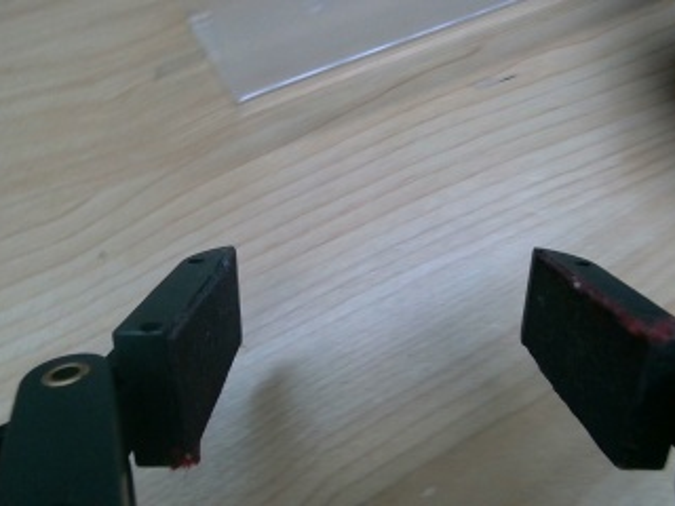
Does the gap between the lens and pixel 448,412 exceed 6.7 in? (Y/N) N
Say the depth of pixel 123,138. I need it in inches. 6.6 in
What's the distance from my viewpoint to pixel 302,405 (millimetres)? 111 mm
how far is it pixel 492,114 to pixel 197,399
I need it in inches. 5.5 in
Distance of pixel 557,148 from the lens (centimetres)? 15.2 cm
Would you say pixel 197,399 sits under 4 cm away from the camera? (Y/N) N
